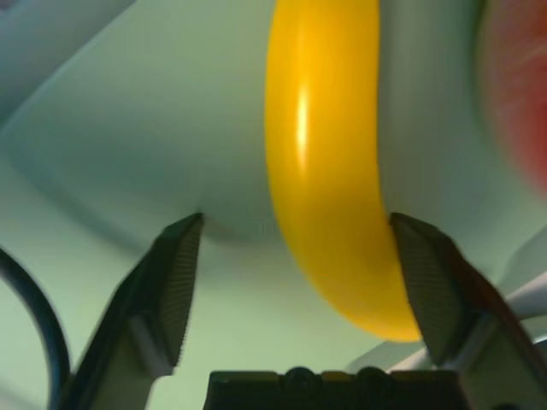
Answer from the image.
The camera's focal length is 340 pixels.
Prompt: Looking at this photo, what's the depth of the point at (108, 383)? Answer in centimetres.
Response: 6.6 cm.

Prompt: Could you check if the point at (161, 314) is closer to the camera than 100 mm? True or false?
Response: True.

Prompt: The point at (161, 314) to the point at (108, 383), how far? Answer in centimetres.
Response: 1.9 cm.

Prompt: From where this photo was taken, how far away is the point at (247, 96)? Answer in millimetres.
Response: 119 mm.

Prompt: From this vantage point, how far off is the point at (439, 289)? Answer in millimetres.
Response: 93 mm.

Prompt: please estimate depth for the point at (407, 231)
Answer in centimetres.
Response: 11.6 cm.

